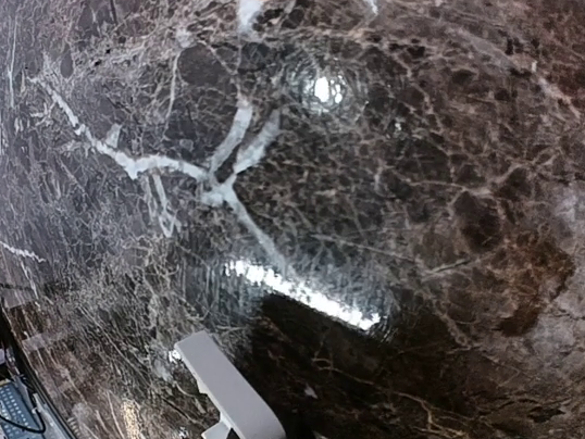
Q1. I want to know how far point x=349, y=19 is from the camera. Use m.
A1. 0.066

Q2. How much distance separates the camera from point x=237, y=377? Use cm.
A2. 7.9

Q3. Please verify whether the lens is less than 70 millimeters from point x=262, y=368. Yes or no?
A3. No.

